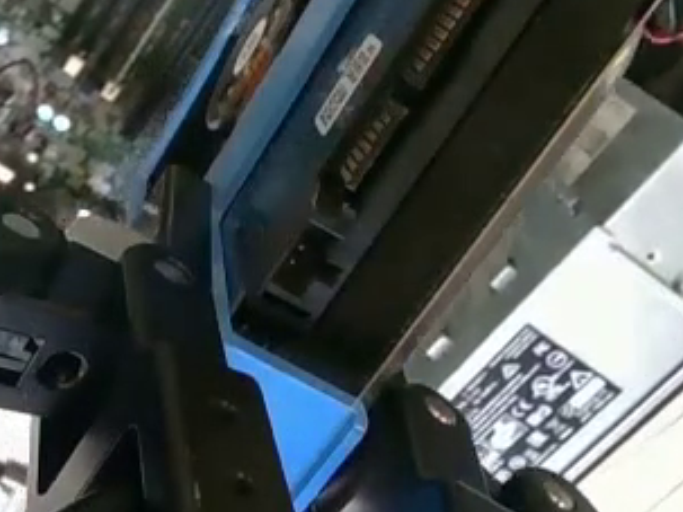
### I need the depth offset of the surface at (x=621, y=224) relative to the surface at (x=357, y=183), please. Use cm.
19.4cm.

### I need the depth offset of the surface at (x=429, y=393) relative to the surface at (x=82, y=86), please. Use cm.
-29.0cm.

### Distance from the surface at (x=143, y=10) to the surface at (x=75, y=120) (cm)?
6.5cm.

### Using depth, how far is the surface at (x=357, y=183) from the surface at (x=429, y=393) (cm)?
3.1cm.

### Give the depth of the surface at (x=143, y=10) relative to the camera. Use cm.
41.5cm.

